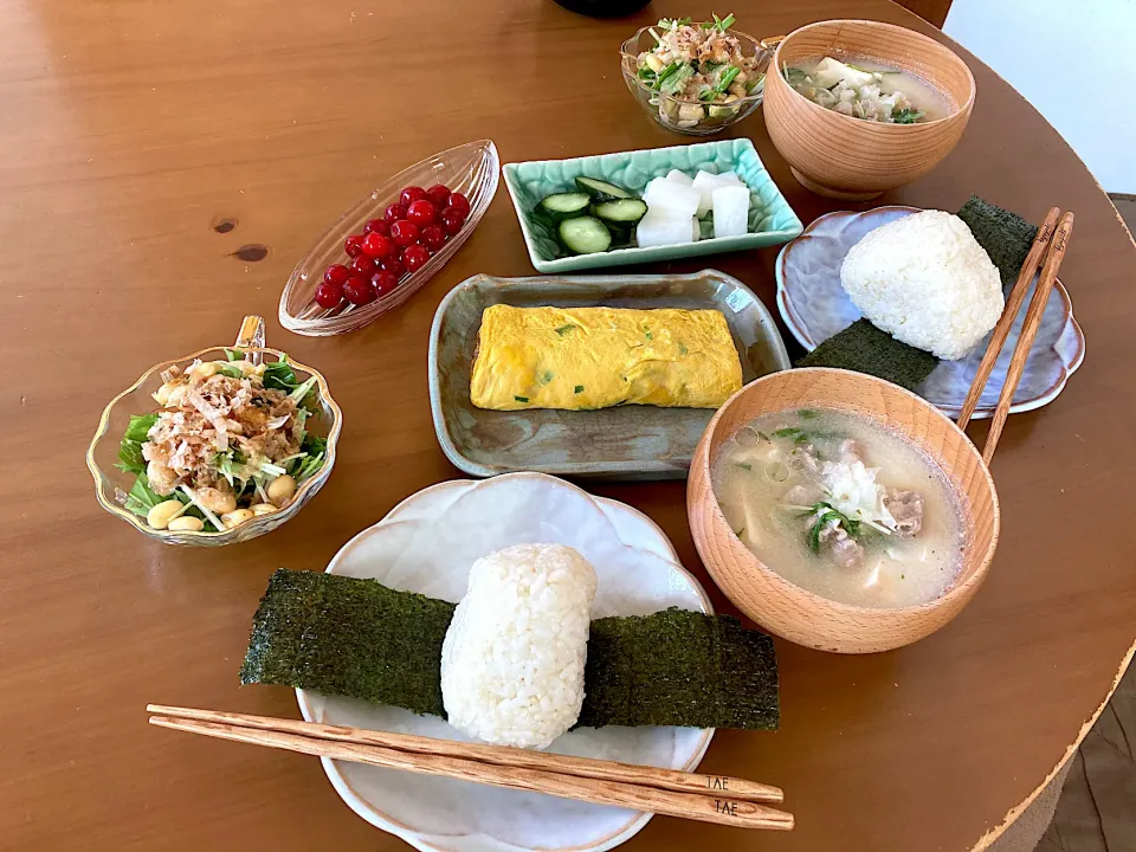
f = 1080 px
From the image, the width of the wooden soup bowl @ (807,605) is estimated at 11 cm.
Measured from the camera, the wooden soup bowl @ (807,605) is 36 cm away.
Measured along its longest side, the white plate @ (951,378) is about 15 cm.
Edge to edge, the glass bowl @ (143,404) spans 10 cm.
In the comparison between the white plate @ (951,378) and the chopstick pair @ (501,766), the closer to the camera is the chopstick pair.
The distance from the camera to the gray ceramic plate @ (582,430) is 48 cm.
